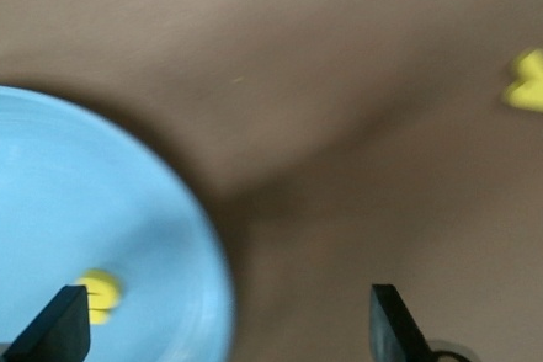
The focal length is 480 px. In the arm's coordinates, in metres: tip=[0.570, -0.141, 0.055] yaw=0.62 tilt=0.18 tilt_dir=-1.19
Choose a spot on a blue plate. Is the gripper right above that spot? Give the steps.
Blue plate: at (4, 190)
Where the gripper would land: (244, 214)
Error right in the picture: about -0.111 m
Error up in the picture: about 0.014 m
Picture right, in the arm's axes = (cos(yaw), sin(yaw)) = (cos(0.62), sin(0.62)) = (0.814, 0.581)
Picture up, in the arm's axes = (-sin(yaw), cos(yaw)) = (-0.581, 0.814)
Move = error right * picture right + error up * picture up = -0.111 * (0.814, 0.581) + 0.014 * (-0.581, 0.814) = (-0.098, -0.053) m
Target = tip + move = (0.570, -0.141) + (-0.098, -0.053) = (0.472, -0.194) m
Length of the move = sqrt((-0.098)^2 + (-0.053)^2) = 0.111 m
Lined up (within 0.02 m)? 0.111 >= 0.02, so no
